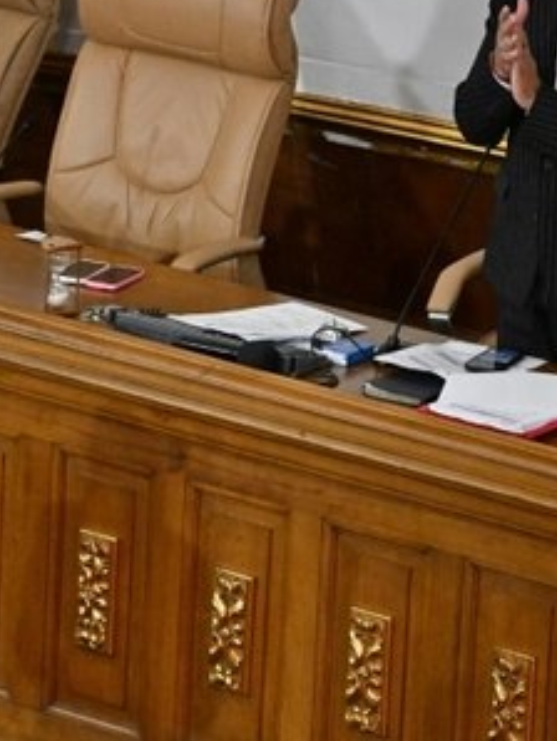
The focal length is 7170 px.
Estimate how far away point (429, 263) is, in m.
11.773
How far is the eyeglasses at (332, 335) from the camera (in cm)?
1177.7
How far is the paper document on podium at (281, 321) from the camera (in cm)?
1195.3
